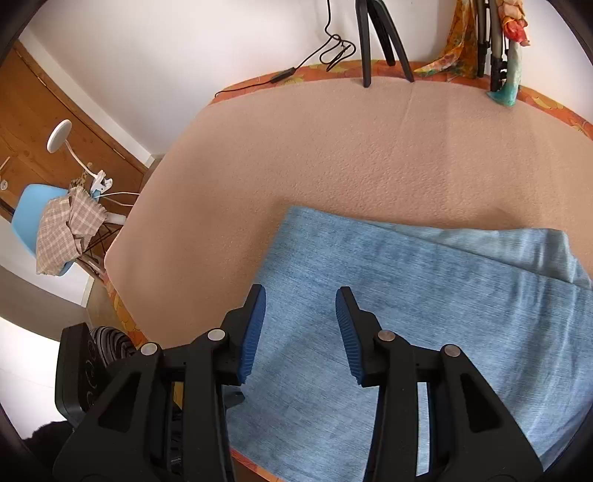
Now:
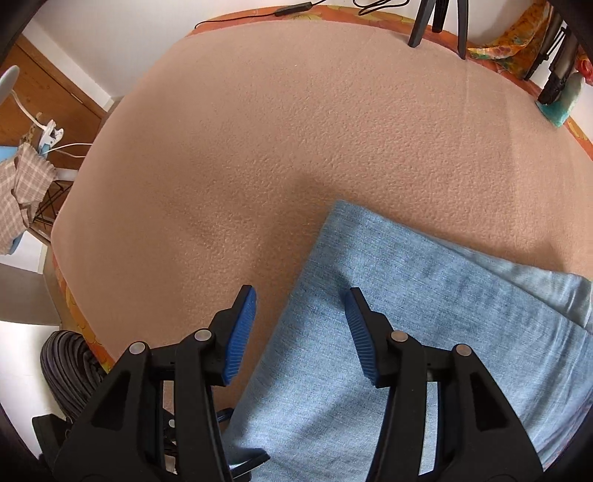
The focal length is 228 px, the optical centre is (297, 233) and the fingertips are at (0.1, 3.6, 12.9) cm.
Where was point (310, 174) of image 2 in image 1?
[281, 196]
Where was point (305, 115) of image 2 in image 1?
[282, 159]
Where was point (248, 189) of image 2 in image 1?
[245, 212]
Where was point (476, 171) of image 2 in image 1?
[405, 169]
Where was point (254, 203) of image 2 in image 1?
[248, 218]
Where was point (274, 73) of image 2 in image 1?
[266, 131]
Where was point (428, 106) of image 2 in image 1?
[368, 132]
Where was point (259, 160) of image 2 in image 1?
[253, 192]
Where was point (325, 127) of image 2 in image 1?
[294, 164]
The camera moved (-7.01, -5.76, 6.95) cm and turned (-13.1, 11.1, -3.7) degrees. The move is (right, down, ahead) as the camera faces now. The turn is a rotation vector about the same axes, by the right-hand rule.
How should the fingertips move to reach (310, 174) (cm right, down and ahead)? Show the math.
Same point in image 1: (281, 196)
Lens distortion: small
Without the rotation = (281, 196) rotated by (13.1, -11.1, 3.7) degrees = (237, 134)
Parallax in x = 237 - 310 = -73 px
Pixels from centre = 237 - 297 = -60 px
Depth = (focal length * move right - pixels from centre * move ahead) / parallax = (228 * (-7.01) - (-60) * 6.95) / (-73) = (-1598.28 - (-417)) / (-73) = -1181.28 / (-73) = 16.2 cm
Right of the camera = (x - centre x) * depth / focal length = (310 - 297) * 16.2 / 228 = 0.9 cm
Down from the camera = (y - centre y) * depth / focal length = (174 - 233) * 16.2 / 228 = -4.2 cm
Offset = (right, down, depth) - fingertips = (0.9, -4.2, 16.2) - (0.1, 3.6, 12.9) = (0.8, -7.8, 3.3) cm
Between the fingers? no
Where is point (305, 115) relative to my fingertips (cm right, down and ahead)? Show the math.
Same point in image 1: (282, 159)
Lens distortion: large, but it mostly cancels out here
Without the rotation = (282, 159) rotated by (13.1, -11.1, 3.7) degrees = (239, 89)
Parallax in x = 239 - 305 = -66 px
Pixels from centre = 239 - 297 = -58 px
Depth = (focal length * move right - pixels from centre * move ahead) / parallax = (228 * (-7.01) - (-58) * 6.95) / (-66) = (-1598.28 - (-403.1)) / (-66) = -1195.18 / (-66) = 18.1 cm
Right of the camera ≈ 0.7 cm
Down from the camera ≈ -10.3 cm
Offset = (right, down, depth) - fingertips = (0.7, -10.3, 18.1) - (0.1, 3.6, 12.9) = (0.6, -13.9, 5.2) cm
Between the fingers? no
